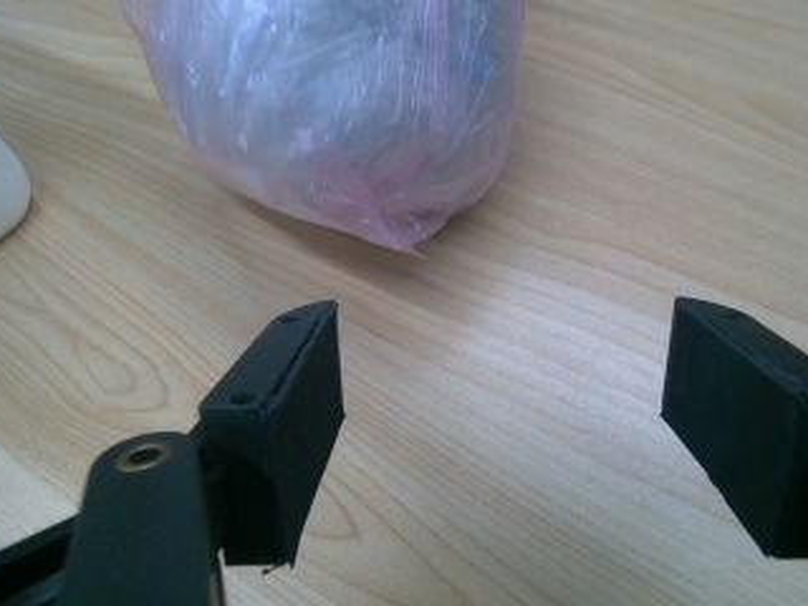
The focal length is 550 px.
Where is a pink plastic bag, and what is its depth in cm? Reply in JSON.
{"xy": [339, 99], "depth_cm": 14.9}
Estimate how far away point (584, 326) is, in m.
0.184
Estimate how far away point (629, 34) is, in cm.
27.1
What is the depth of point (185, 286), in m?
0.199
